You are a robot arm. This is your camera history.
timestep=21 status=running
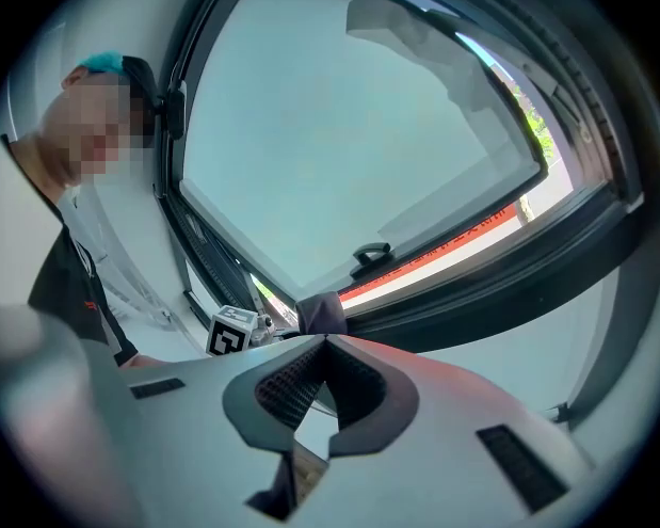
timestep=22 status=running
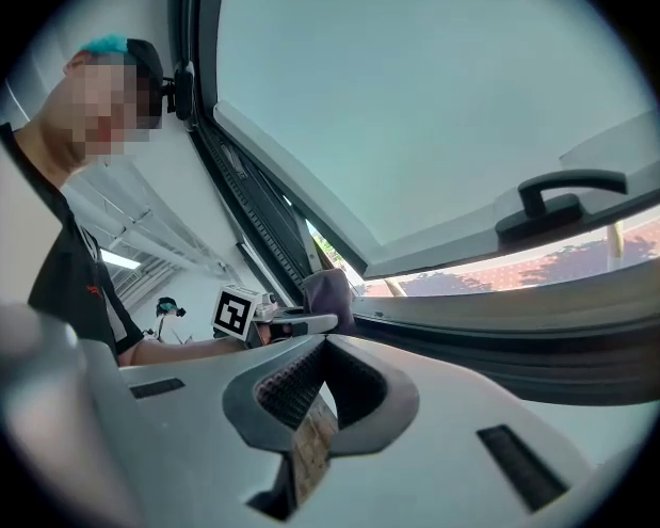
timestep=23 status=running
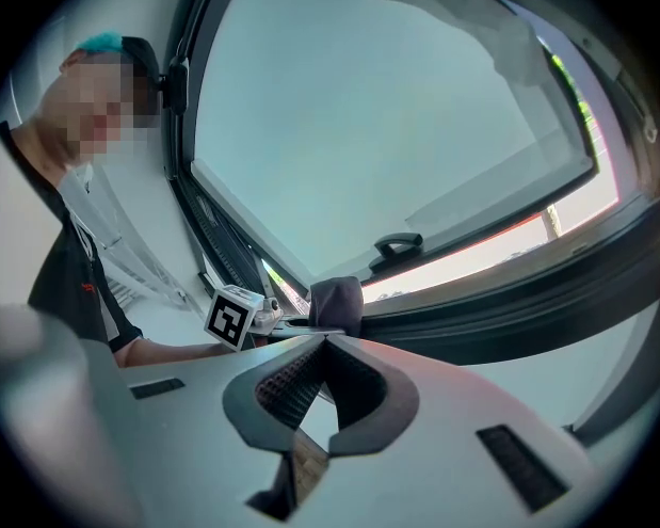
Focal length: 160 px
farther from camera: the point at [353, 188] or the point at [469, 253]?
point at [353, 188]

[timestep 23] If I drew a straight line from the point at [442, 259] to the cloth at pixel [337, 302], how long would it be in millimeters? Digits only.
196

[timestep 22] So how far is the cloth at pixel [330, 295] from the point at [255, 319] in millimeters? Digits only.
127

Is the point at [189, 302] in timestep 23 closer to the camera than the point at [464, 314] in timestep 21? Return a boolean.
False

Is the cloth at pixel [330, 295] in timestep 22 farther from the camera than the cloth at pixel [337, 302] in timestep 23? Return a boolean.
True

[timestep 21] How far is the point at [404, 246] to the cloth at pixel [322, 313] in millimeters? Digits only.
219

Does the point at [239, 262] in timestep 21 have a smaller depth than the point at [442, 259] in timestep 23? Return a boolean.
False

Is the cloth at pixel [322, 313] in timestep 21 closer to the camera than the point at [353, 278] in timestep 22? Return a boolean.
True

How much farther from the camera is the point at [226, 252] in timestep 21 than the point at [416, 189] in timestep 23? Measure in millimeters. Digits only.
327

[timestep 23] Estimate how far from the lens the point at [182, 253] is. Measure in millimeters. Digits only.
1126

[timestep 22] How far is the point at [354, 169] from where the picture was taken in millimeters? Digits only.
281

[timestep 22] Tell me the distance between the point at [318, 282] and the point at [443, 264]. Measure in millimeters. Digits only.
219

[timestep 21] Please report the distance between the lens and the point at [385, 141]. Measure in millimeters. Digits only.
231

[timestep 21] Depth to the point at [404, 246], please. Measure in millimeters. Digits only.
323

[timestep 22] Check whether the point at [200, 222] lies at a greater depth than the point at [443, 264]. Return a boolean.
True

